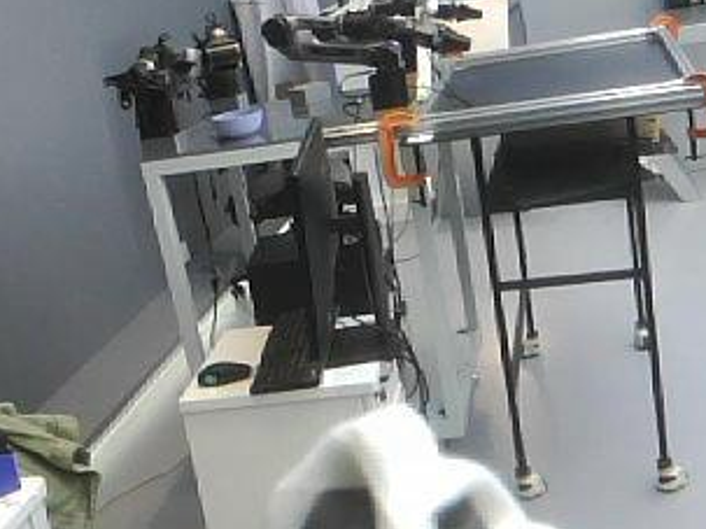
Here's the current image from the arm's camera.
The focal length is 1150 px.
the spot at <527, 161> vs the spot at <548, 26> nearer: The spot at <527, 161>
the spot at <54, 474> distance from viewpoint: 8.5ft
which farther the spot at <569, 85> or the spot at <5, 385>: The spot at <5, 385>
line length the spot at <527, 161> to the spot at <5, 385>: 5.6ft
the spot at <632, 339> z-depth: 12.3ft
distance from camera to the spot at <71, 332>: 13.0ft
true distance the spot at <569, 85> to the spot at <71, 332>: 6.5ft
